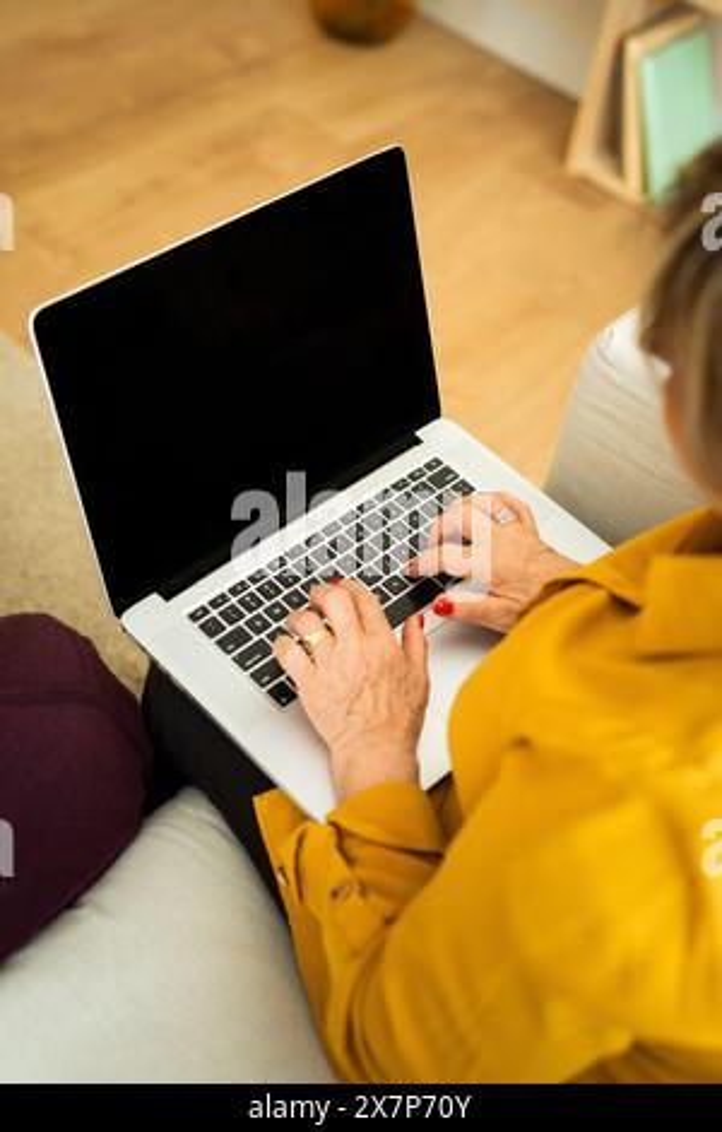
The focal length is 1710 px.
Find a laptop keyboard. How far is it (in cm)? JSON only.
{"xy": [333, 557], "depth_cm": 118.3}
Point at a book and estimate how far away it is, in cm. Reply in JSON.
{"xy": [631, 90], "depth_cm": 206.4}
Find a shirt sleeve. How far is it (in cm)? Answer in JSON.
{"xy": [427, 954], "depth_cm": 89.7}
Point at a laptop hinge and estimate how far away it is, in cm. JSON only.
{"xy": [330, 487], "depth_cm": 121.7}
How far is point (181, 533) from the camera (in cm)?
113.2
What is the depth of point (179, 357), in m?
1.078
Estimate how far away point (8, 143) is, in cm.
202.8
